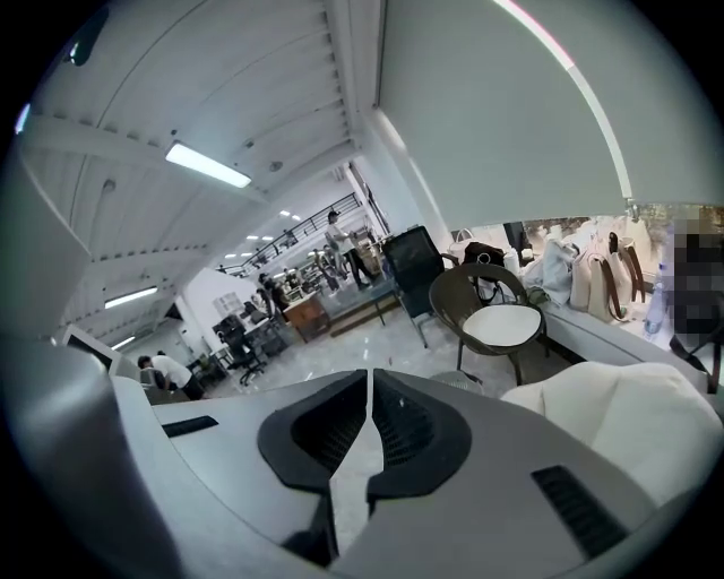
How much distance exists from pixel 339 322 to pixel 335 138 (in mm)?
3101

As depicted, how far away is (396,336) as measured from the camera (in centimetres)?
185.4

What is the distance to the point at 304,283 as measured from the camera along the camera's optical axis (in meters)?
3.852

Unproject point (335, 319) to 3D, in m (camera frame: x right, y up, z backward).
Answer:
(-0.617, -0.516, -3.006)

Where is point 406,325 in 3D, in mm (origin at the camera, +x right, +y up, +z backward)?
(432, -405, -1966)

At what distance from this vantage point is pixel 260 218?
2707 mm

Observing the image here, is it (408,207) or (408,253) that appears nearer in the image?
(408,253)

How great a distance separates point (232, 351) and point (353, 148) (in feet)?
13.754

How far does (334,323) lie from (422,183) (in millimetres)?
2538

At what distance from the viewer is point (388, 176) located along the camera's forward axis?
2109mm

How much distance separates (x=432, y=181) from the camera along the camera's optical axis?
1541 mm

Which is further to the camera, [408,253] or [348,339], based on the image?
[348,339]

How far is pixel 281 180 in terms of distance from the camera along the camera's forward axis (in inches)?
99.53

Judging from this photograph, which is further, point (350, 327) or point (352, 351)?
point (350, 327)

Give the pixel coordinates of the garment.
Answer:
[628,413]

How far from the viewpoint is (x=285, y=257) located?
3897 mm

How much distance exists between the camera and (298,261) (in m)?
3.955

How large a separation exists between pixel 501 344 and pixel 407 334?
122.1 cm
